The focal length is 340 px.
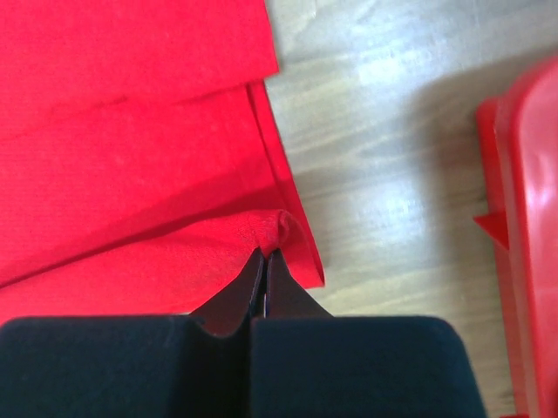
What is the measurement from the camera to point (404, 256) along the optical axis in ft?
0.672

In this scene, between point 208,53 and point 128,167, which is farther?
point 128,167

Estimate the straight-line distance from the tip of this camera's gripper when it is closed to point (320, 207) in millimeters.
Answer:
63

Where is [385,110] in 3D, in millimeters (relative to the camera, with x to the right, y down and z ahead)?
(55, -53, 179)

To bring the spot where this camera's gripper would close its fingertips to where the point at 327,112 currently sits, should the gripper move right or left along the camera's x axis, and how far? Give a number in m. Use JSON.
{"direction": "right", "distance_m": 0.031}

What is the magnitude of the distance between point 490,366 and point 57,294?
11.56 inches

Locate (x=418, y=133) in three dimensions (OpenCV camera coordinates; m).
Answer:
(0.073, -0.041, 0.181)

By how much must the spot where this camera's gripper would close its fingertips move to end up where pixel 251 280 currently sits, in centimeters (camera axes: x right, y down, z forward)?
(-0.3, 0.2, -4.4)

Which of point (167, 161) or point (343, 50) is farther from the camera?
point (167, 161)

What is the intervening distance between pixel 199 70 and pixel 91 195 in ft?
0.345

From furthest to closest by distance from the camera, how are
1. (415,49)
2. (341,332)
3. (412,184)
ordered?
(412,184) > (415,49) > (341,332)

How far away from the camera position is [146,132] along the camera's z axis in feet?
0.646

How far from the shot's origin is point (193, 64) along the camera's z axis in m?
0.177

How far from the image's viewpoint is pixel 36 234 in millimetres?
224

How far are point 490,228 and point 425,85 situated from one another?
78 millimetres

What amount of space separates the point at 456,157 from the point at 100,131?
0.662ft

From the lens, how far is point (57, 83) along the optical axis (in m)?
0.184

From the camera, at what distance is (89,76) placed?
0.598ft

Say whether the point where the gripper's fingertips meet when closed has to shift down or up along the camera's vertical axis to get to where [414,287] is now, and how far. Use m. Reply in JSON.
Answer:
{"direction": "down", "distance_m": 0.028}

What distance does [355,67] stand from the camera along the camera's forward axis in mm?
175

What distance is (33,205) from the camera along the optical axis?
0.717 feet

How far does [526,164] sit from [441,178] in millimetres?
79

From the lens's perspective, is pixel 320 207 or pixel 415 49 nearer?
pixel 415 49

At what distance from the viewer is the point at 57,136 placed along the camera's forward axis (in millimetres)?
203

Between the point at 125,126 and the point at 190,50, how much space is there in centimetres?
6.0

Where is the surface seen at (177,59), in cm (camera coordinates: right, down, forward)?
(-5.4, -7.9, 17.7)

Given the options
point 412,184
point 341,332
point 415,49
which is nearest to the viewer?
point 341,332
